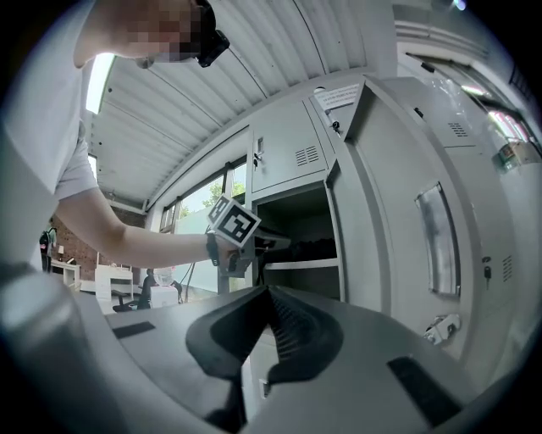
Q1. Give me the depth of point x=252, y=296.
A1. approx. 8.8 centimeters

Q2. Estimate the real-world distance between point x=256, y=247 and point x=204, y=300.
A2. approx. 18.9 centimeters

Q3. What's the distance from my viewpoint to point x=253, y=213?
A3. approx. 42.3 centimeters

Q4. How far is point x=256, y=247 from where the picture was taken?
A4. approx. 26.2 centimeters

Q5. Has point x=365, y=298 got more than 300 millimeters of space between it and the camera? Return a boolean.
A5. false

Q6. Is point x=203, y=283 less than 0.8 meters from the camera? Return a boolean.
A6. false

